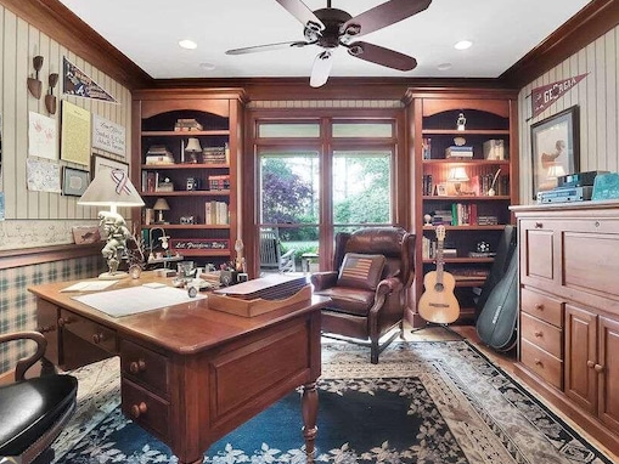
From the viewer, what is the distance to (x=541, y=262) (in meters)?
1.94

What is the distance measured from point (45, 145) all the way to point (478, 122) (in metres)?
4.09

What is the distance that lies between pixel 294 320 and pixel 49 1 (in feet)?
9.21

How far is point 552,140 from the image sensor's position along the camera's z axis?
2.84m

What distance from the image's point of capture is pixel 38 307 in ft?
5.78

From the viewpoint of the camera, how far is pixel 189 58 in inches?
125

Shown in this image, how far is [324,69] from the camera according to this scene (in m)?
2.33

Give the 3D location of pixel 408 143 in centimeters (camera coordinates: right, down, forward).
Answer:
(113, -100, 364)

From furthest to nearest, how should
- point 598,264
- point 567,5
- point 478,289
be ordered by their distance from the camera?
point 478,289, point 567,5, point 598,264

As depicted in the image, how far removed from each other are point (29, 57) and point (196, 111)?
153 centimetres

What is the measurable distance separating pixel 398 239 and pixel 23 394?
2.55 meters

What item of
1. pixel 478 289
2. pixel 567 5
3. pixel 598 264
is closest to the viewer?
pixel 598 264

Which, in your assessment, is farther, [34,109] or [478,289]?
[478,289]

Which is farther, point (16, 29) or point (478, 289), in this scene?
point (478, 289)

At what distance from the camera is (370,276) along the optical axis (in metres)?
2.84

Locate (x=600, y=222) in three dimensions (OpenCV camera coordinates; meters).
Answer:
(1.43, -0.05, 1.52)

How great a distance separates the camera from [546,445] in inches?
61.2

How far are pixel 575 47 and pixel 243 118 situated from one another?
3195mm

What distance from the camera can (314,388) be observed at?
1.43 metres

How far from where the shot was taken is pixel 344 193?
384 centimetres

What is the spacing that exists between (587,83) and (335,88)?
2320 millimetres

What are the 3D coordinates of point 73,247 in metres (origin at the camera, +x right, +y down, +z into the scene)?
(-1.86, 0.12, 2.79)
